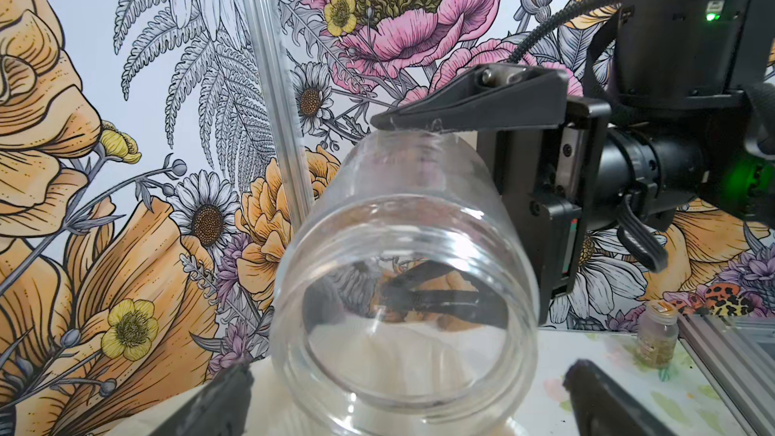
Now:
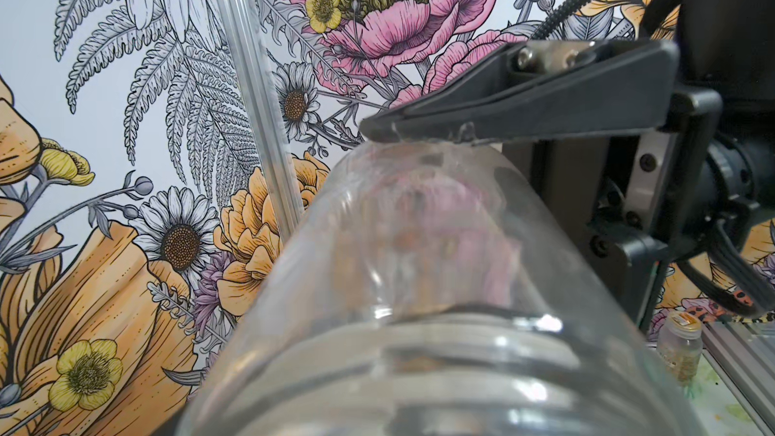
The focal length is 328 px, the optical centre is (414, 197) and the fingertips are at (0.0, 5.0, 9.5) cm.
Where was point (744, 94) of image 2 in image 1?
[659, 104]
